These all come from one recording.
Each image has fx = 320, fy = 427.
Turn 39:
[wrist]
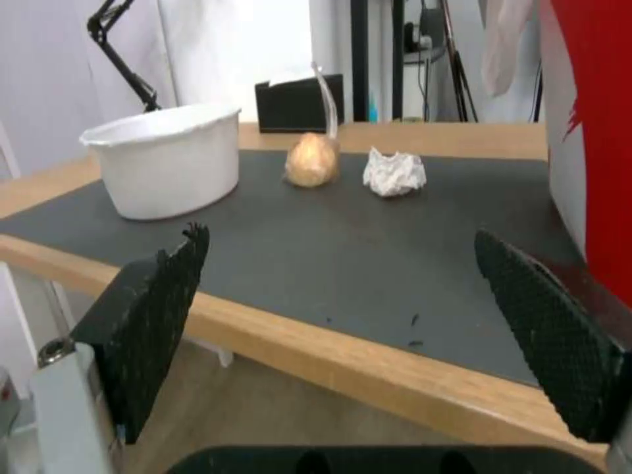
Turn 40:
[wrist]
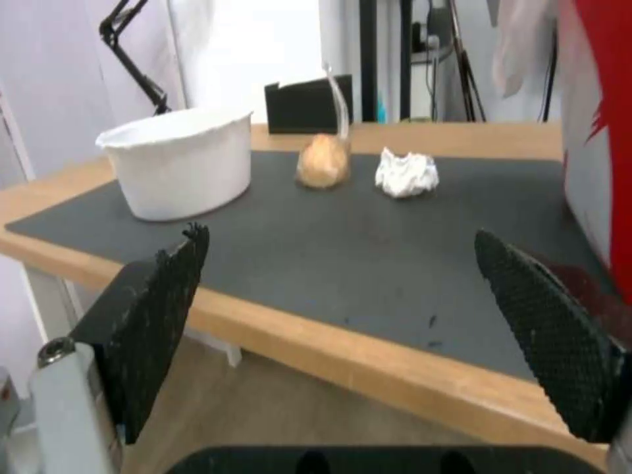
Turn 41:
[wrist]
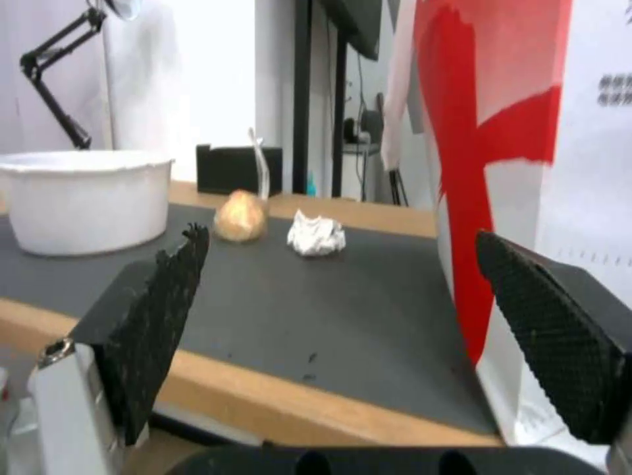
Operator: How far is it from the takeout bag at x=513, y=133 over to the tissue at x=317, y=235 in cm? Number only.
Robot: 31.0
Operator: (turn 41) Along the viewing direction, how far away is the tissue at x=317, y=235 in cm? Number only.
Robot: 46.7
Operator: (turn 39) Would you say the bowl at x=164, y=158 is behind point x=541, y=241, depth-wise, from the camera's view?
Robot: Yep.
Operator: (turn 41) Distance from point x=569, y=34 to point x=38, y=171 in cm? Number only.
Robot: 51.5
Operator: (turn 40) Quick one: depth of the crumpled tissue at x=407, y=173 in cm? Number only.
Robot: 44.0
